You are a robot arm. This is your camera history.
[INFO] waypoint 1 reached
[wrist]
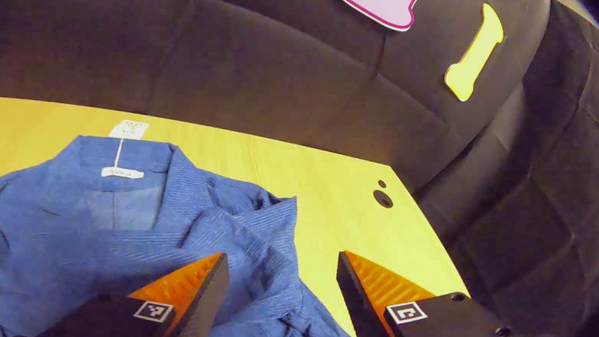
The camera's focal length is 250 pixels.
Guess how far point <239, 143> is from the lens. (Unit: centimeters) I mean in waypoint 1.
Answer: ~41.7 centimetres
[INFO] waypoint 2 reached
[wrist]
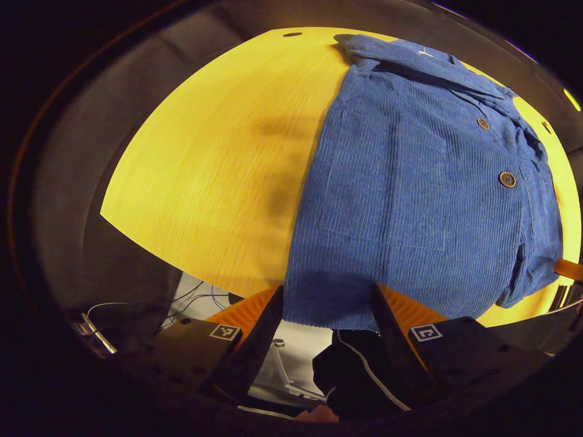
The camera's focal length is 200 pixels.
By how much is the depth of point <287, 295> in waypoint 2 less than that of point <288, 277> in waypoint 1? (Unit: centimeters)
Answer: 7.9 centimetres
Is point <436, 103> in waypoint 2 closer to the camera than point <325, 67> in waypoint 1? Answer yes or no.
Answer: yes
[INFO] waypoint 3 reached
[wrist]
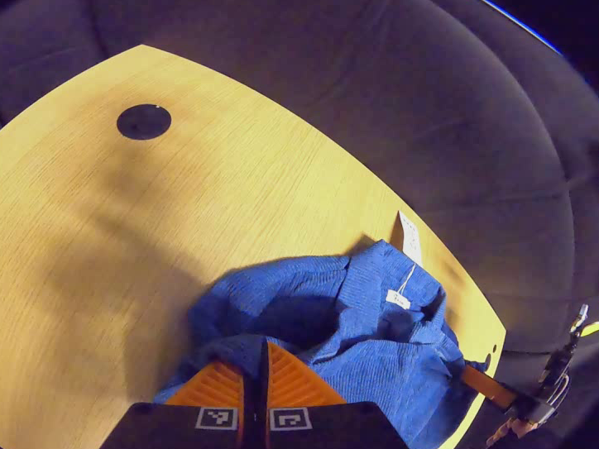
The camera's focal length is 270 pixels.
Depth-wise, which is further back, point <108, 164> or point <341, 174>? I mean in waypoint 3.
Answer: point <341, 174>
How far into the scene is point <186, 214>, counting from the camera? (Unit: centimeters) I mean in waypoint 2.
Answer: ~19.2 centimetres
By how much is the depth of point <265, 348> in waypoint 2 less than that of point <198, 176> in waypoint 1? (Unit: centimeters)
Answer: 20.8 centimetres
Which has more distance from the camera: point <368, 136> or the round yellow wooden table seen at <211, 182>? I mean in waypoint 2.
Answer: the round yellow wooden table seen at <211, 182>
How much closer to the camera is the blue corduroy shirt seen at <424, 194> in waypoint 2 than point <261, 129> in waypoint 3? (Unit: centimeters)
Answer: 16.6 centimetres
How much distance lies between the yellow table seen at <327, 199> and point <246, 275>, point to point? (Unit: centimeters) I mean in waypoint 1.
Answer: ~21.9 centimetres
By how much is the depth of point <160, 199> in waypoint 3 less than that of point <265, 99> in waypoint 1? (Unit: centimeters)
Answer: 15.4 centimetres
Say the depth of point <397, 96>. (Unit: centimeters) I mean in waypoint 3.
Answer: ~22.4 centimetres
